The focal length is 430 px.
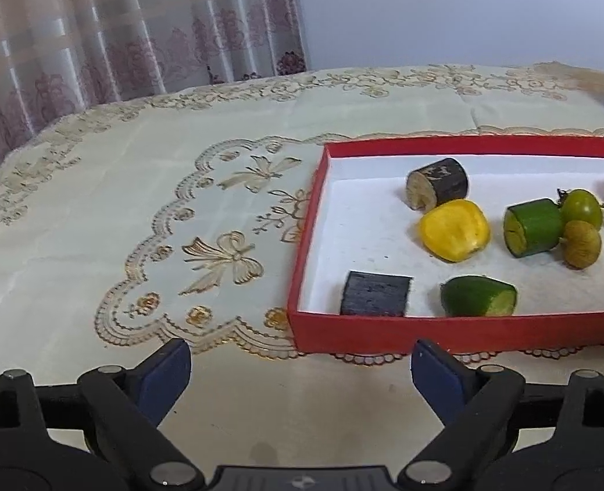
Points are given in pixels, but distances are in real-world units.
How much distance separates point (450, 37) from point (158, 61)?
80.0 centimetres

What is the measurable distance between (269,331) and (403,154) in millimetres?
190

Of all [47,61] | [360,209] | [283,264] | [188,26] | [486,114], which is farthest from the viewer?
[188,26]

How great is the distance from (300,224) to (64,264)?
207 millimetres

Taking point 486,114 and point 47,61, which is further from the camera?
point 47,61

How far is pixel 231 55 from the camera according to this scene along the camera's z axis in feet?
3.874

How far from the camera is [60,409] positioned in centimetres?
8.3

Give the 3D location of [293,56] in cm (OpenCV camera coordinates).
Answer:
(-2.7, -62.1, 133.9)

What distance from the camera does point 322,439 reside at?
0.194 meters

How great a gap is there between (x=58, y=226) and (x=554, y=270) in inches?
17.06

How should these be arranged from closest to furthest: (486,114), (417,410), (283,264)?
(417,410), (283,264), (486,114)

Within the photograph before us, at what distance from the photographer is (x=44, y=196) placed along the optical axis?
0.448m

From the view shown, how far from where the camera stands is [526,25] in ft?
3.223

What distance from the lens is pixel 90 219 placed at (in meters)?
0.389

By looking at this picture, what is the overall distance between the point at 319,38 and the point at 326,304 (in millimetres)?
1228

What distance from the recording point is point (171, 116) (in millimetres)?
568

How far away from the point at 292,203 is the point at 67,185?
290mm

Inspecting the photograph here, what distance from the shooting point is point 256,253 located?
0.309m

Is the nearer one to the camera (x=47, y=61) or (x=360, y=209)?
(x=360, y=209)

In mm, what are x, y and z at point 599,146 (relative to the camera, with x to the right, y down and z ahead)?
(260, -86, 310)

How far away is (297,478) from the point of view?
6.1 centimetres

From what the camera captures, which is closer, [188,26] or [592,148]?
[592,148]

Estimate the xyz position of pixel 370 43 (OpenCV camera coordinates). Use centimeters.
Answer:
(20.9, -61.3, 121.7)
